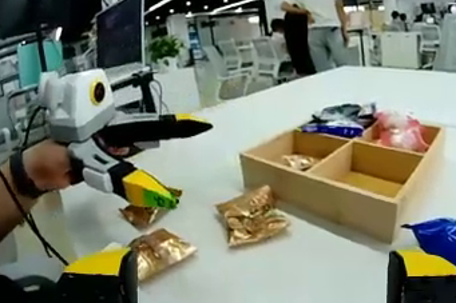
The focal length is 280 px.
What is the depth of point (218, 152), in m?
0.48
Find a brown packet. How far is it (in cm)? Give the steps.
Position in the image: (252, 218)
Edge pixels: (226, 228), (275, 208)
Span in pixels = √((275 - 226)² + (228 - 208)²) = 53 px
True span ≈ 5.5 cm
Depth = focal length × true span / span in pixels = 280 × 5.5 / 53 = 29.1 cm
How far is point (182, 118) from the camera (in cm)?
34.2
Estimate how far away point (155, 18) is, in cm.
509.7
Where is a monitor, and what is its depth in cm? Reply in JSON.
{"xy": [121, 40], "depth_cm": 78.5}
